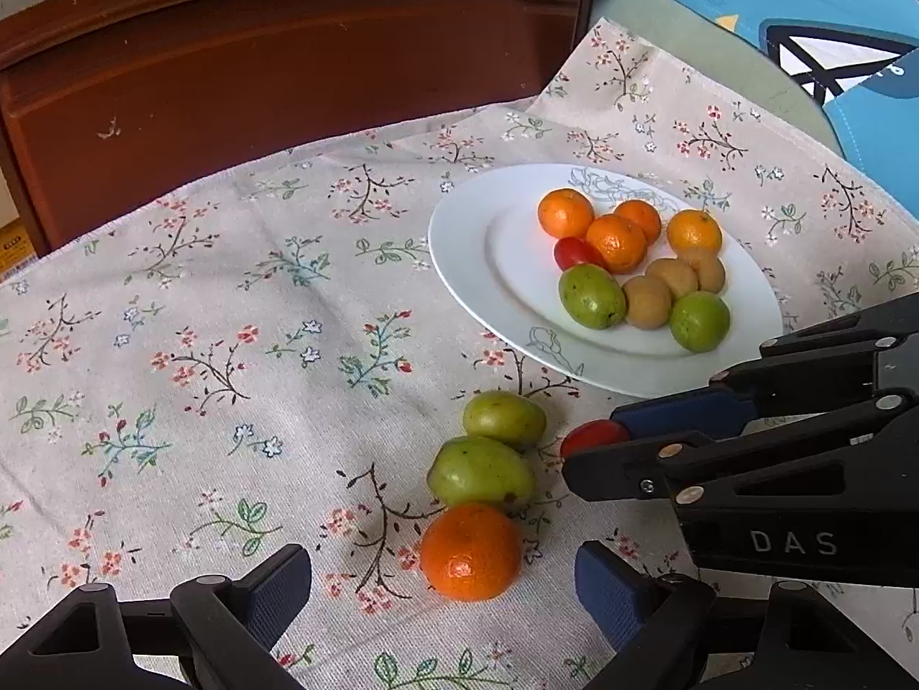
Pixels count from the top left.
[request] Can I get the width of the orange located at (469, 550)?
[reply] approximately 31 millimetres
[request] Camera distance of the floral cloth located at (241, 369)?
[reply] approximately 225 millimetres
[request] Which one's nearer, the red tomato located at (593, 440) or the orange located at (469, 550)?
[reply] the orange
